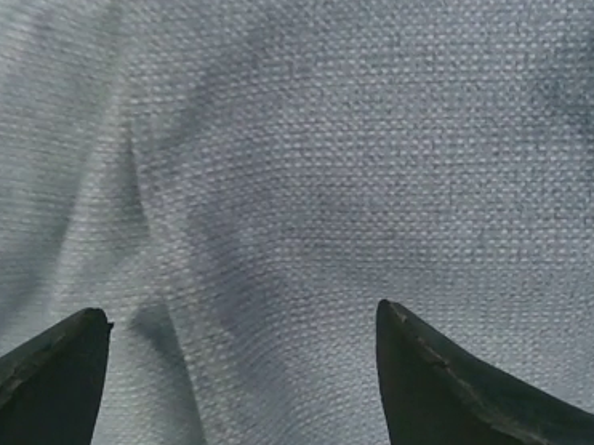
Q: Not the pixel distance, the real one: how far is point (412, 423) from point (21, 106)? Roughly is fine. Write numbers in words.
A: Fifteen centimetres
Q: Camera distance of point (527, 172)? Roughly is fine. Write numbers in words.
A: Eighteen centimetres
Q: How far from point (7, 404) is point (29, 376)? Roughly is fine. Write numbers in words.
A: One centimetre
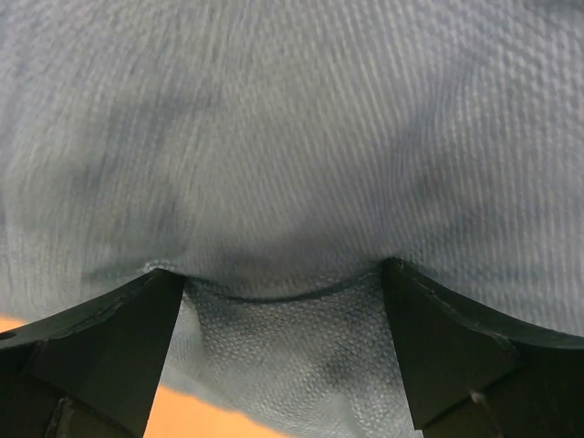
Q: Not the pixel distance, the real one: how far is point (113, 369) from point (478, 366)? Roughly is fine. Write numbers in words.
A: Nine centimetres
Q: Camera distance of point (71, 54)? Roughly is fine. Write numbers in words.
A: Eleven centimetres
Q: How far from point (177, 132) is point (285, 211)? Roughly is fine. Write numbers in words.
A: Four centimetres
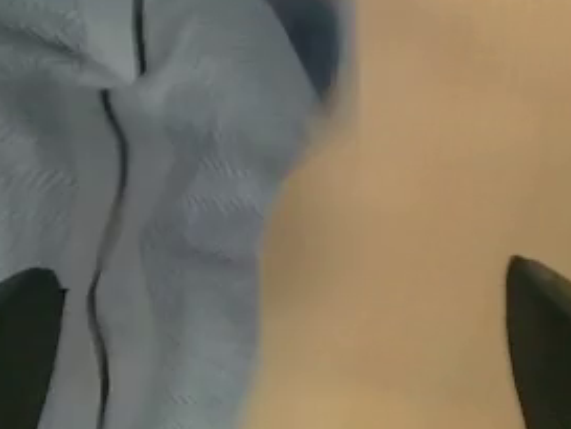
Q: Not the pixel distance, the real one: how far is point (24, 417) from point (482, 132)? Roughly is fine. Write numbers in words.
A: Twenty centimetres
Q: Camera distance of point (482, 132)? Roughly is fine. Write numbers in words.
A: Twenty-nine centimetres
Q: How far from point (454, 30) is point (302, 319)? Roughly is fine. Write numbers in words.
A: Eleven centimetres
